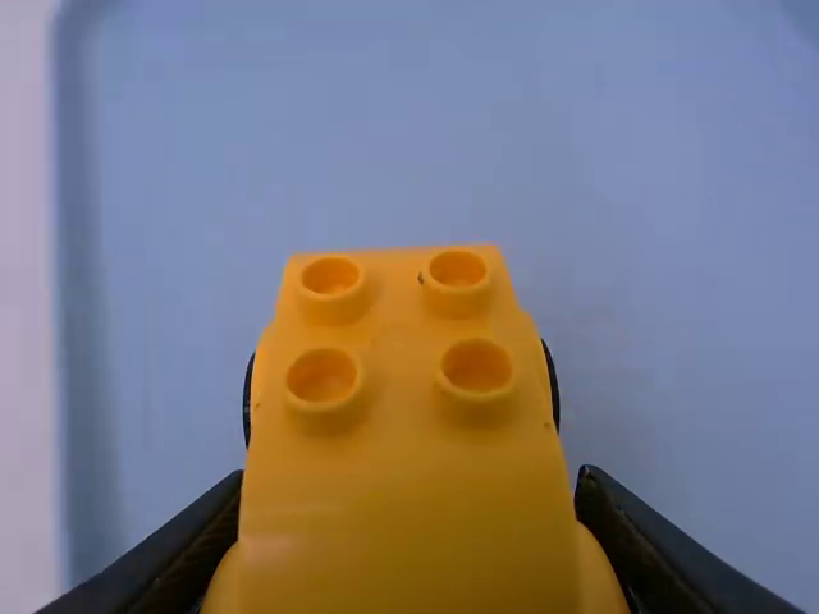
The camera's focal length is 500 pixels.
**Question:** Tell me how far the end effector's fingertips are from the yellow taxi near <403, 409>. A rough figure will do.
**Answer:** The yellow taxi near <403, 409> is located 0.04 meters from the end effector's fingertips.

